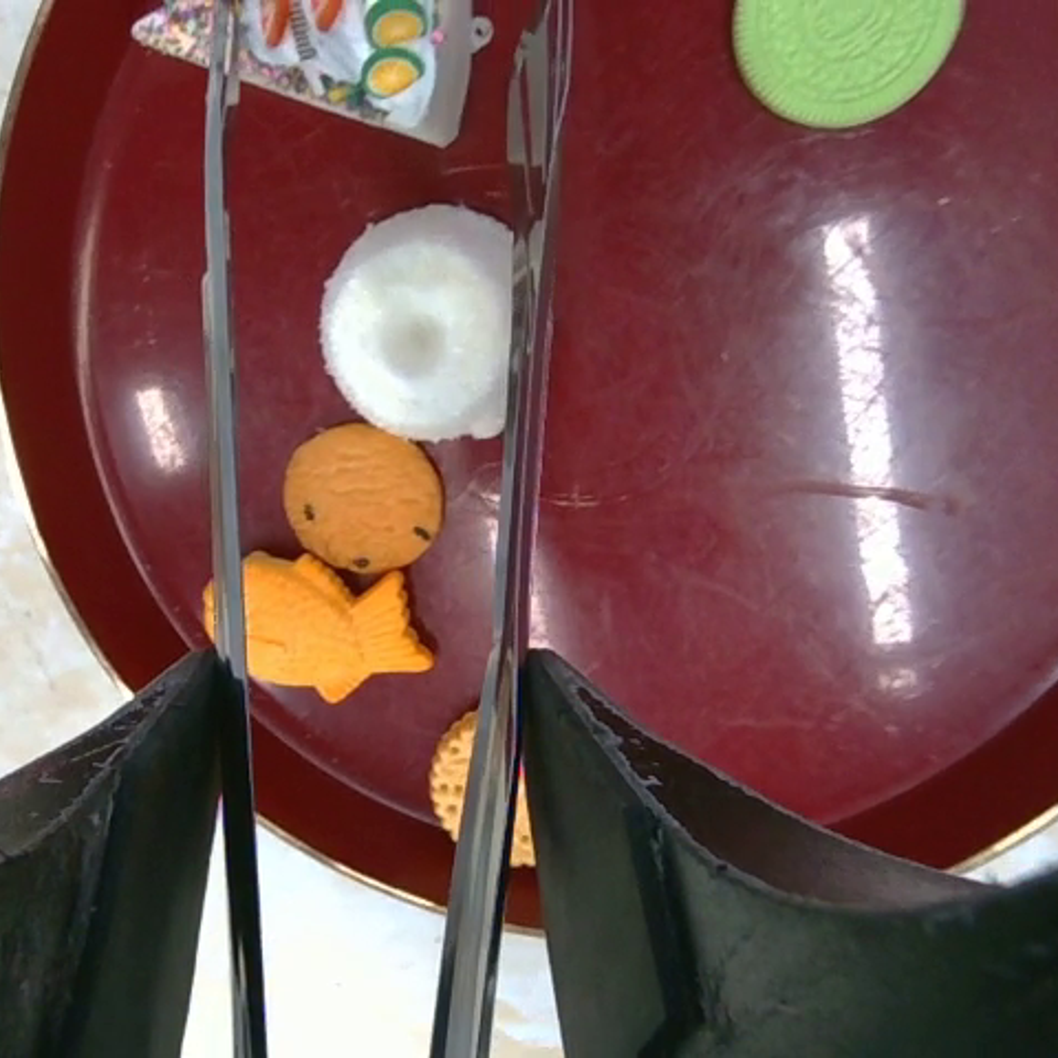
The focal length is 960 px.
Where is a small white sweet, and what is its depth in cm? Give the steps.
Location: (415, 298)
Edge pixels: (413, 439), (419, 210)
Apparent size = sqrt((419 - 413)^2 + (439 - 210)^2) = 229 px
Real size ≈ 5.3 cm
Distance from the camera = focal length * real size / apparent size = 960 * 5.3 / 229 = 22.2 cm
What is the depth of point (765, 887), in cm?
6.3
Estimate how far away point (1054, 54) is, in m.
0.198
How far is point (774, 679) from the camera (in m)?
0.248
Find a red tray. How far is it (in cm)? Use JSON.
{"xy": [940, 397], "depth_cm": 22.1}
